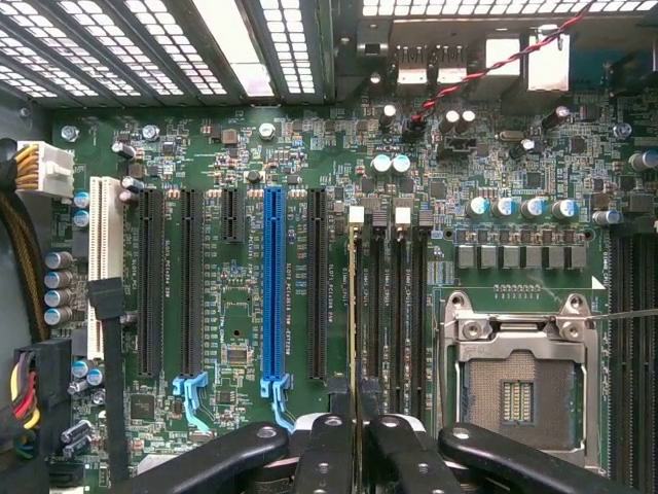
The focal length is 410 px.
From where the picture was taken, the processor socket @ x=518, y=386 is about 19.0 cm away.
The z-distance from the camera to point x=16, y=348 is 19.2 cm.
The camera sees point x=465, y=336 at a depth of 18.8 cm.
Point x=520, y=132 appears at a camera distance of 19.3 cm.
Measured from the camera, point x=154, y=119 is 20.2 cm away.
Going straight from point x=171, y=133 to the processor socket @ x=518, y=386 covers 20.9 cm.
Measured from the camera, point x=171, y=133 is 20.1 cm away.
In this image, the depth of point x=389, y=172 is roughly 19.6 cm.
